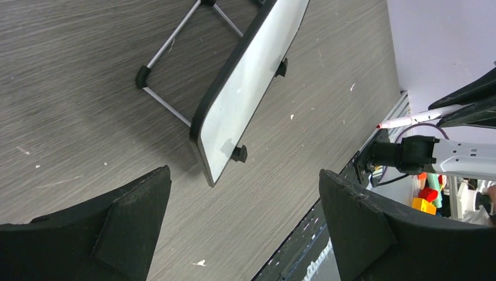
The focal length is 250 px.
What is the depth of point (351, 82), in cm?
59.3
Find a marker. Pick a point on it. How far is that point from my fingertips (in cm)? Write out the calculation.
Where the fingertips would meet: at (243, 172), depth: about 14.9 cm
Marker: at (429, 115), depth: about 23.4 cm
Ahead = object depth - fingertip depth = 23.4 - 14.9 = 8.5 cm
Right of the fingertips: about 17.2 cm
Down from the fingertips: about -4.3 cm
Total distance = sqrt(ahead^2 + right^2 + down^2) = sqrt(8.5^2 + 17.2^2 + (-4.3)^2) = 19.7 cm
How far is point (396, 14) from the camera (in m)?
0.72
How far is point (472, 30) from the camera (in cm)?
64.0
